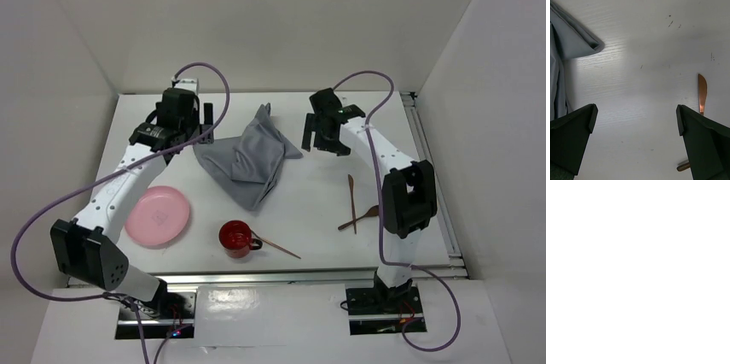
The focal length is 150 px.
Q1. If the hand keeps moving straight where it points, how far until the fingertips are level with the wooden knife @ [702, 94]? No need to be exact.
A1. 81 mm.

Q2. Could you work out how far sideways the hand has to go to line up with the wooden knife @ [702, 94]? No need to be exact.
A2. Right by 112 mm.

